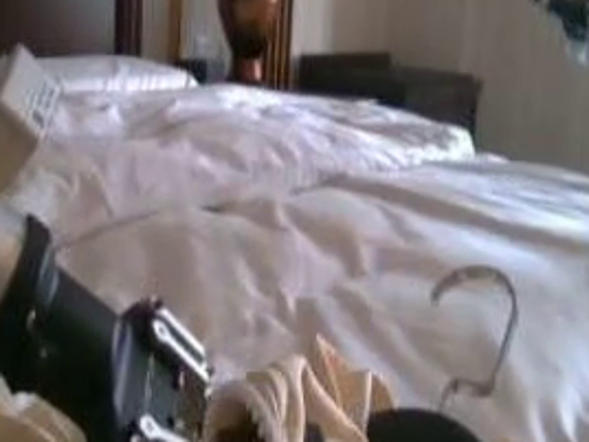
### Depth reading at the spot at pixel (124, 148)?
About 38.9 in.

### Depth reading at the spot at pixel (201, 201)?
About 39.4 in.

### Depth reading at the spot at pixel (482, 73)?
About 135.4 in.

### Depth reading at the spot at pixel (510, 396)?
About 23.1 in.

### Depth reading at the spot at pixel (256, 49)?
About 95.0 in.

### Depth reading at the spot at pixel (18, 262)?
About 13.9 in.

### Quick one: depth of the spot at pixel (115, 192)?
About 35.5 in.

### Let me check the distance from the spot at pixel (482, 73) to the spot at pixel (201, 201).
About 105.6 in.

